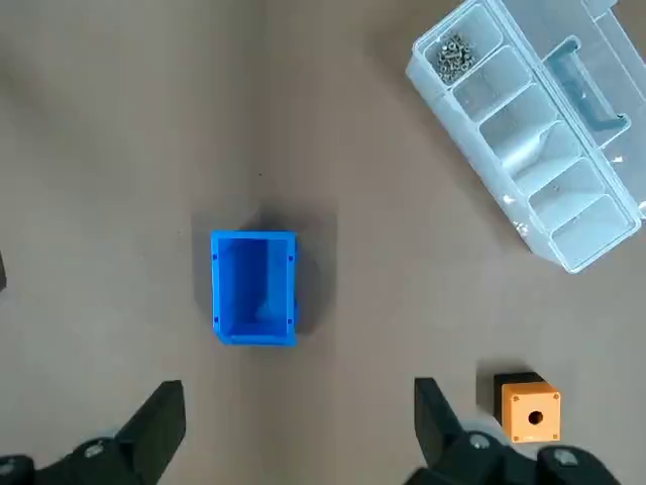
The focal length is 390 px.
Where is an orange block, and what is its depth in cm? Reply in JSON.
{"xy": [530, 409], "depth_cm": 56.5}
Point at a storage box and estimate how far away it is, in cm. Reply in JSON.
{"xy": [254, 263], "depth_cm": 60.5}
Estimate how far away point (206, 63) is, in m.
0.56
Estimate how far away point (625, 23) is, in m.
0.55
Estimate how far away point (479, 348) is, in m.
0.62
